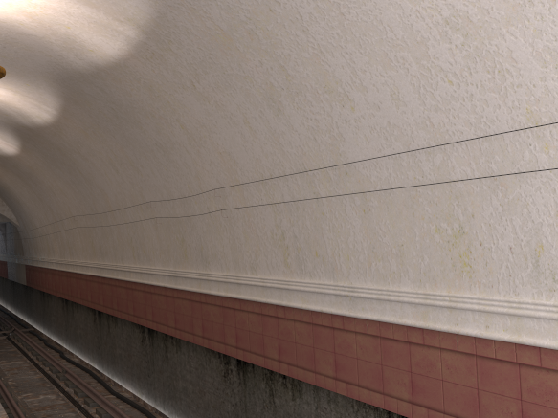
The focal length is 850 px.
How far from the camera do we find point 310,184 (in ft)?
23.3

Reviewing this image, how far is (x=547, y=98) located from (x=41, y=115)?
985 centimetres

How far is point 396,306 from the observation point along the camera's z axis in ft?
20.2

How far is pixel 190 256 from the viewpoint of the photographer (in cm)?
1068

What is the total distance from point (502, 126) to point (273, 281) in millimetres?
3955

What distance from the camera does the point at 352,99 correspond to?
5903mm

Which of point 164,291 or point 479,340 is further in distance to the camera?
point 164,291

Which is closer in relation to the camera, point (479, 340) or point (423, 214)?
point (479, 340)

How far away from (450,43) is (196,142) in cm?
463

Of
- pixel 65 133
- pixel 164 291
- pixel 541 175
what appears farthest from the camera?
pixel 65 133

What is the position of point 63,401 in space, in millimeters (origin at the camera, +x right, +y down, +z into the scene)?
(-3809, 3403, 14932)

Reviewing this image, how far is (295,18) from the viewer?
576cm

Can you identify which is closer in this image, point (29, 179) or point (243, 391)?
point (243, 391)

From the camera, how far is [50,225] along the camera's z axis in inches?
813

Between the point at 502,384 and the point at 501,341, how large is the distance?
263 millimetres

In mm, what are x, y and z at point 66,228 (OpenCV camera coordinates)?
(-4682, 424, 18684)

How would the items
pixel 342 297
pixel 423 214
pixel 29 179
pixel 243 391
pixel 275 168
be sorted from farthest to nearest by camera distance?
pixel 29 179 > pixel 243 391 > pixel 275 168 > pixel 342 297 > pixel 423 214

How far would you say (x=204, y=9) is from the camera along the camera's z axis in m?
6.50

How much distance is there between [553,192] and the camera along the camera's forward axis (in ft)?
14.8

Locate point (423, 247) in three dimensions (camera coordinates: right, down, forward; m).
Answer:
(0.98, 0.26, 5.77)

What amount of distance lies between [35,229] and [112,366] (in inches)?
330

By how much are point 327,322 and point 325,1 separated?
9.76 feet

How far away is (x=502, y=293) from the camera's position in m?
5.05
